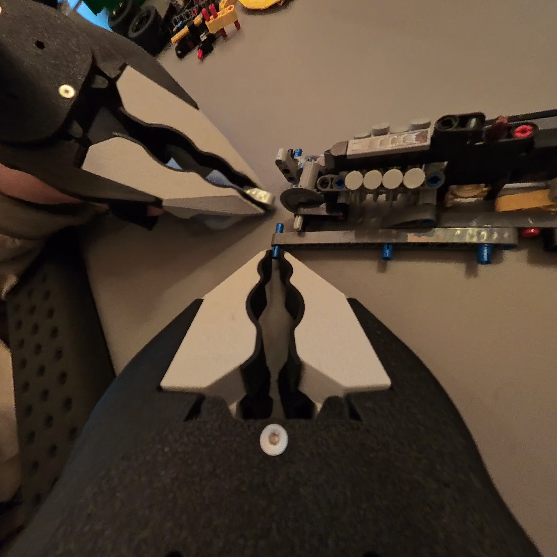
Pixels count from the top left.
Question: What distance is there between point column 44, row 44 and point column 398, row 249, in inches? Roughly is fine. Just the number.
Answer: 8

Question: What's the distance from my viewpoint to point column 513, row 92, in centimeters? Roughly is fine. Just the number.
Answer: 12

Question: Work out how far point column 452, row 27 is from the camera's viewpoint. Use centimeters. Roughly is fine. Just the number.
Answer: 15

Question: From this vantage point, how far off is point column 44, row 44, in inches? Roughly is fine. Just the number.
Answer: 5

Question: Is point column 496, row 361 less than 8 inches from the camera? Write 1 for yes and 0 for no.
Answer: 1

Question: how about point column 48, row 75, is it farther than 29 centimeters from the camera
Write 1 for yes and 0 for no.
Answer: 0

